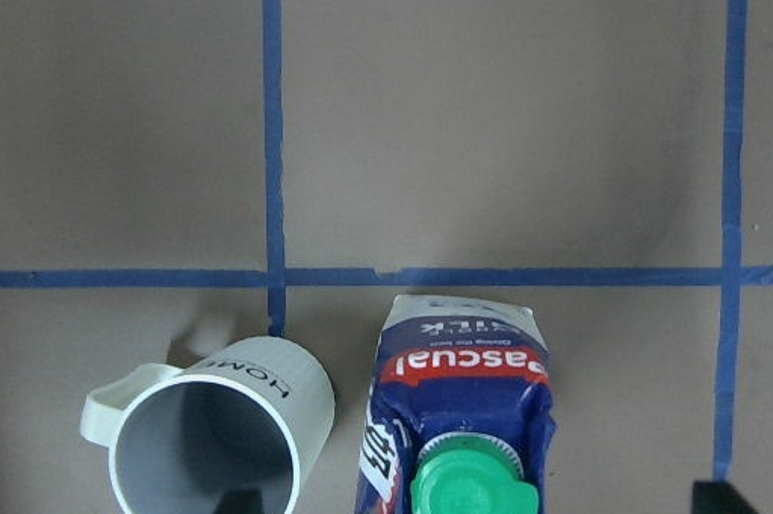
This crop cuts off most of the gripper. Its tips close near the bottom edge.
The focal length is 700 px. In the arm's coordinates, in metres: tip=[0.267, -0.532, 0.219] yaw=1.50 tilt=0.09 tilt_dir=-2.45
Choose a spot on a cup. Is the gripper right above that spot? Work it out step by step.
Cup: at (241, 419)
Going straight down, the gripper lands at: (472, 456)
Error right in the picture ≈ -0.128 m
Error up in the picture ≈ -0.043 m, ignoring height (the point only appears above the landing spot because of the viewpoint)
Picture right, in the arm's axes = (cos(yaw), sin(yaw)) = (cos(1.50), sin(1.50)) = (0.071, 0.997)
Picture up, in the arm's axes = (-sin(yaw), cos(yaw)) = (-0.997, 0.071)
Move = error right × picture right + error up × picture up = -0.128 × (0.071, 0.997) + (-0.043) × (-0.997, 0.071) = (0.034, -0.131) m
Target = tip + move = (0.267, -0.532) + (0.034, -0.131) = (0.301, -0.663) m
Distance to move = √(0.034² + (-0.131)²) = 0.135 m
Lined up (within 0.02 m)? 0.135 ≥ 0.02, so no
